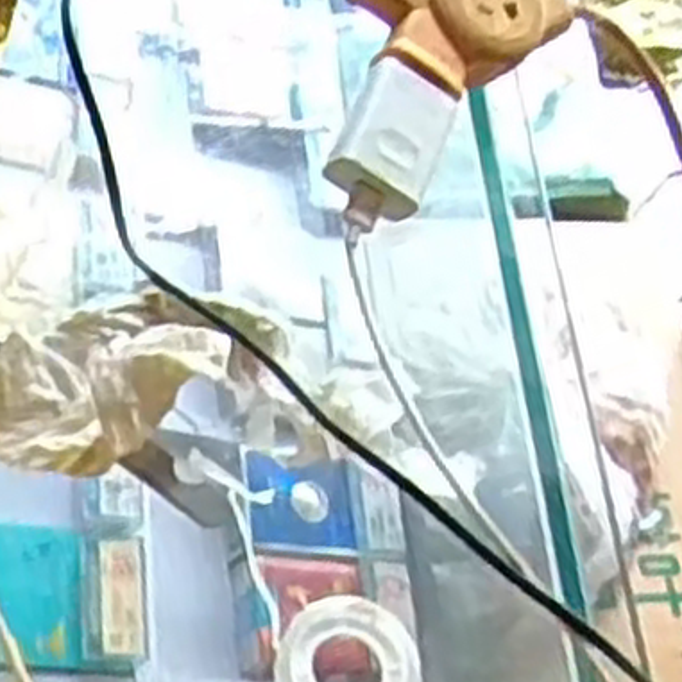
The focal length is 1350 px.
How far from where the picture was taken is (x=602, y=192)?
87.8cm

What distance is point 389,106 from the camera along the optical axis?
54.1 centimetres

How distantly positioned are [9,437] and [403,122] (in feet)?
0.652

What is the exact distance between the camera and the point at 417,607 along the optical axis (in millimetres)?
679

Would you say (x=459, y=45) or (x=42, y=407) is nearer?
(x=42, y=407)

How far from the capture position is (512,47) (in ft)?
1.877

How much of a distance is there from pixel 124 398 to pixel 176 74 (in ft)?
1.217

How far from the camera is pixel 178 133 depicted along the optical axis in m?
0.784

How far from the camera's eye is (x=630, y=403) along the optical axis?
767 mm

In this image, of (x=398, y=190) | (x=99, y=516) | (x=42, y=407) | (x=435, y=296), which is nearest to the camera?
(x=42, y=407)

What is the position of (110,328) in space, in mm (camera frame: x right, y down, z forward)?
(-86, -5, 498)

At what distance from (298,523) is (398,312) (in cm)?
15.5

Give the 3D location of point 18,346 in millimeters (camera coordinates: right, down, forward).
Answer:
(-115, 2, 478)

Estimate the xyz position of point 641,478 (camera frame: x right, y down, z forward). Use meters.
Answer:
(0.168, 0.077, 0.771)

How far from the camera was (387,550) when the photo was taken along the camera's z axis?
2.256 feet

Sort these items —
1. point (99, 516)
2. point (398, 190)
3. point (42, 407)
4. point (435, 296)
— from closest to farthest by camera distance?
point (42, 407) → point (398, 190) → point (99, 516) → point (435, 296)

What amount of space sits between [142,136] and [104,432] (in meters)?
0.344

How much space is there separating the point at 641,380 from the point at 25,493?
36.6 cm

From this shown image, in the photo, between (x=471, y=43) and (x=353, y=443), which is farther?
(x=471, y=43)

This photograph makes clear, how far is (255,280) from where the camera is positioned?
764 mm

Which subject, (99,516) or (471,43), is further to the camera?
(99,516)

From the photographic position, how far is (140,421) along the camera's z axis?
46.9 centimetres

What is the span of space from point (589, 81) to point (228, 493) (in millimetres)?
515
